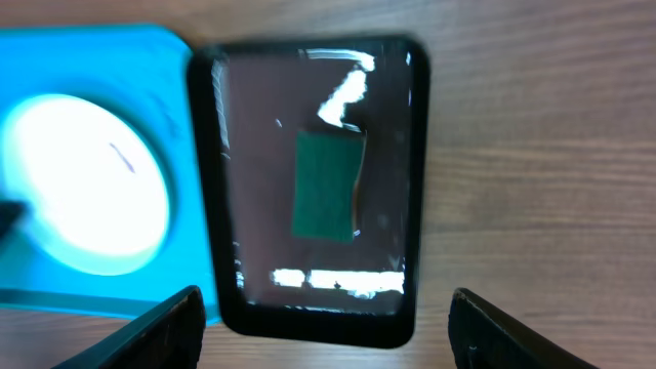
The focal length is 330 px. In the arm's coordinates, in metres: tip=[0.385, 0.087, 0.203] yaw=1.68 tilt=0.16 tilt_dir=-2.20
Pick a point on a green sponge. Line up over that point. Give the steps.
Green sponge: pixel (329, 153)
Spot straight below the gripper: (354, 155)
Offset right in the image: about -0.019 m
Offset up in the image: about 0.001 m
Image right, in the arm's axes = (cos(yaw), sin(yaw)) = (cos(1.68), sin(1.68)) = (-0.109, 0.994)
Image up, in the arm's axes = (-sin(yaw), cos(yaw)) = (-0.994, -0.109)
Move = offset right * image right + offset up * image up = -0.019 * (-0.109, 0.994) + 0.001 * (-0.994, -0.109) = (0.001, -0.019) m
New position = tip + move = (0.385, 0.087) + (0.001, -0.019) = (0.386, 0.068) m
Length of the move = sqrt(0.001^2 + (-0.019)^2) = 0.019 m
Already lined up (within 0.02 m)? 0.019 < 0.02, so yes
